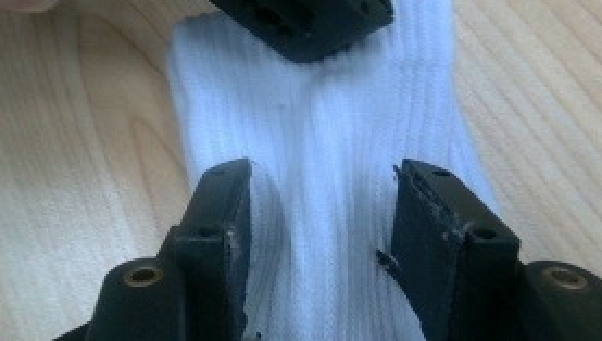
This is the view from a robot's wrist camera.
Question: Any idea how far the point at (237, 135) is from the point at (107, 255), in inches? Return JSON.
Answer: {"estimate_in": 1.8}

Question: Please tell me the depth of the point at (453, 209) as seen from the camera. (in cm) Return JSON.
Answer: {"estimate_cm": 7.5}

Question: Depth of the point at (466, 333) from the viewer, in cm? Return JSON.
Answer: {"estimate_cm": 7.3}

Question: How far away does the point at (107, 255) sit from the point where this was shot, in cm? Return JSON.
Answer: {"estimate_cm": 11.4}

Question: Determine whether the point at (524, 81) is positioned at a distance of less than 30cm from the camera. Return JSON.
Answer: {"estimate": true}

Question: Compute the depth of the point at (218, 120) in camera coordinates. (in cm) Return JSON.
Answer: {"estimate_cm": 10.6}

